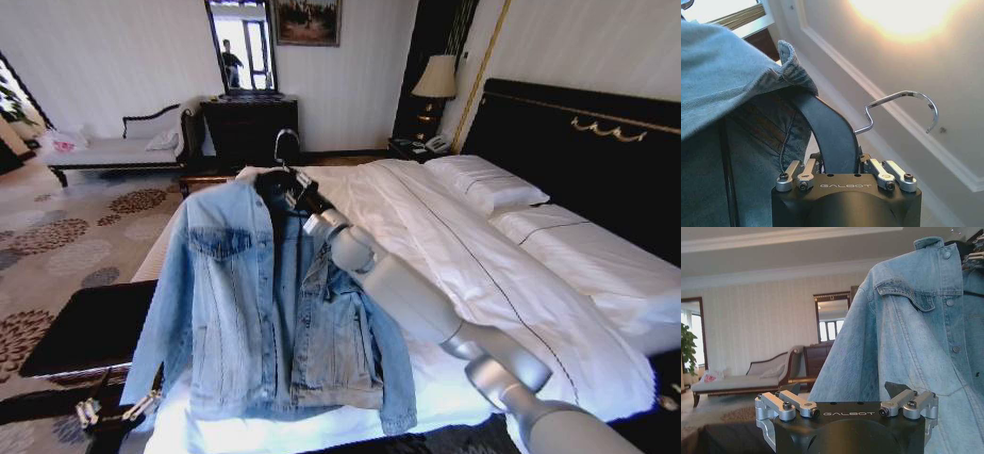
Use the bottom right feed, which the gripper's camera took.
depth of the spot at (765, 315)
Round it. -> Around 373 centimetres
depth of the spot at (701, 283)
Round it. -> Around 373 centimetres
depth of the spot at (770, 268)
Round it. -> Around 362 centimetres
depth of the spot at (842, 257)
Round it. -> Around 349 centimetres
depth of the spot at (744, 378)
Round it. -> Around 328 centimetres
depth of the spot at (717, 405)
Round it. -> Around 304 centimetres
